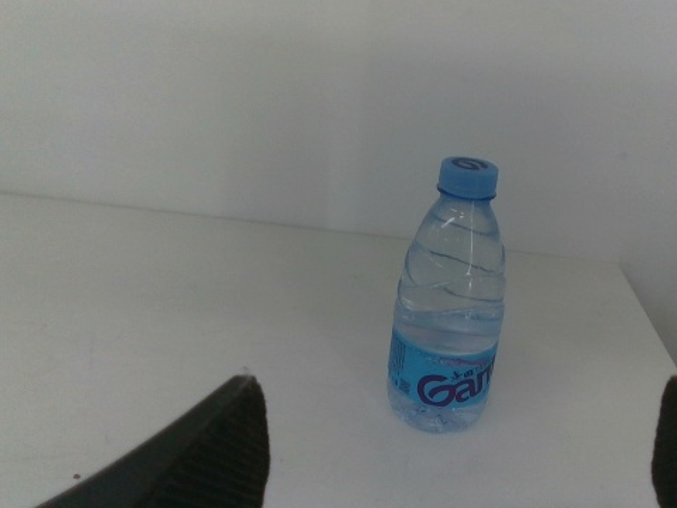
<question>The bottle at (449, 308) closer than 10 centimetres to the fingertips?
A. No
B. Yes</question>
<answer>A</answer>
